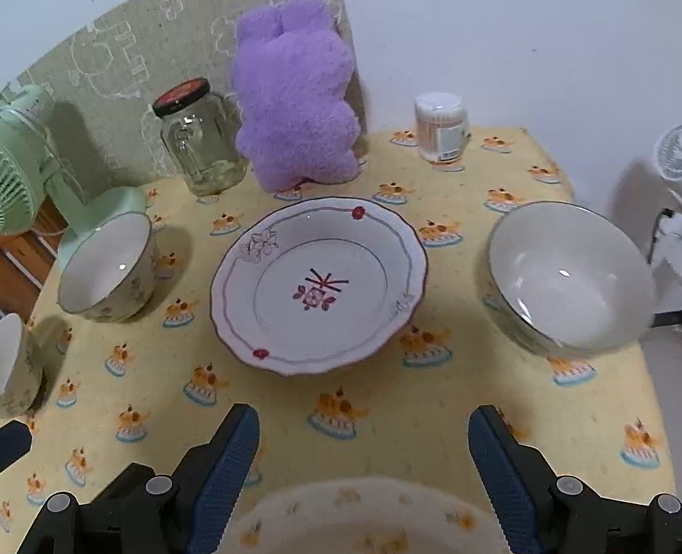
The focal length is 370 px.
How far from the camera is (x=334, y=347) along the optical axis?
0.906 ft

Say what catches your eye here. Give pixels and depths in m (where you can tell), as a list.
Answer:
- glass jar (200, 142)
- smaller bowl (3, 367)
- red-flowered plate (318, 287): 0.315 m
- purple plush (296, 97): 0.340 m
- small container (440, 127): 0.368 m
- wide bowl (566, 277): 0.250 m

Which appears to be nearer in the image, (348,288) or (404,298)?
(404,298)

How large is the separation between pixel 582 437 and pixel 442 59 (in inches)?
16.92

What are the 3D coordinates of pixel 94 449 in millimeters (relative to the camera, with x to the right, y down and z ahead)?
(-233, 150, 260)

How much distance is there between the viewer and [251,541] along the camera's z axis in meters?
0.164

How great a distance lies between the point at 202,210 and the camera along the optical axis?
431mm

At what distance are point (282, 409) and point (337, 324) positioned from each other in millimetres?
79

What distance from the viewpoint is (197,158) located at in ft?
1.309

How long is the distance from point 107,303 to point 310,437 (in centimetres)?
21.1

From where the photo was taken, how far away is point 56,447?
0.870 ft

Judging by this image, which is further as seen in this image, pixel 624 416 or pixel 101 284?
pixel 101 284

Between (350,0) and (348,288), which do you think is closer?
(348,288)

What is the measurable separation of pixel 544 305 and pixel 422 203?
161 mm

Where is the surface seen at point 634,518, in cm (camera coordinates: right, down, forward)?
(6.9, 5.5, 5.1)

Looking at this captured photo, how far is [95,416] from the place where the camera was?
0.281 metres

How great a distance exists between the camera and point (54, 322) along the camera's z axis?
1.233ft

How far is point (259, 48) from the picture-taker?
334 mm
